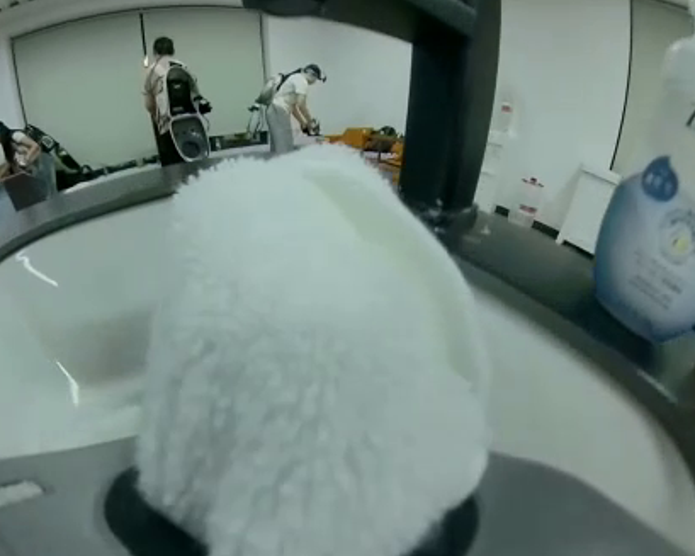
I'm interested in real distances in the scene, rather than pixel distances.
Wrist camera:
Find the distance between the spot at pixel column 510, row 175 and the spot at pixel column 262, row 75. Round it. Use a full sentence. The straight-line distance between the spot at pixel column 510, row 175 and the spot at pixel column 262, row 75 is 3.7m.
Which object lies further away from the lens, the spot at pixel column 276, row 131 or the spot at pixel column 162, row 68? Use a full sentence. Comparing the spot at pixel column 276, row 131 with the spot at pixel column 162, row 68, the object at greater depth is the spot at pixel column 276, row 131.
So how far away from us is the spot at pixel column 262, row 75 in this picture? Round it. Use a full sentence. Looking through the camera, the spot at pixel column 262, row 75 is about 3.3m away.
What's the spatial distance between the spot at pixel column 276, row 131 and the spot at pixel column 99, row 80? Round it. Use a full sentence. Going straight from the spot at pixel column 276, row 131 to the spot at pixel column 99, row 80 covers 2.5m.
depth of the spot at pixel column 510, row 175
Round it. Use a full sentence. The picture puts the spot at pixel column 510, row 175 at a depth of 2.5m.
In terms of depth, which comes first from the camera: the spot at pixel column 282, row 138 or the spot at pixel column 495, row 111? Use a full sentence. Between the spot at pixel column 282, row 138 and the spot at pixel column 495, row 111, the one closer to the camera is the spot at pixel column 495, row 111.
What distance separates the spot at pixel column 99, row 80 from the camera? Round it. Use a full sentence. Relative to the camera, the spot at pixel column 99, row 80 sits at a depth of 1.8m.
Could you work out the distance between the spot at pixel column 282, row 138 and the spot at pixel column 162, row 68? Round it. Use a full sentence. Taking depth into account, the spot at pixel column 282, row 138 and the spot at pixel column 162, row 68 are 1.5m apart.
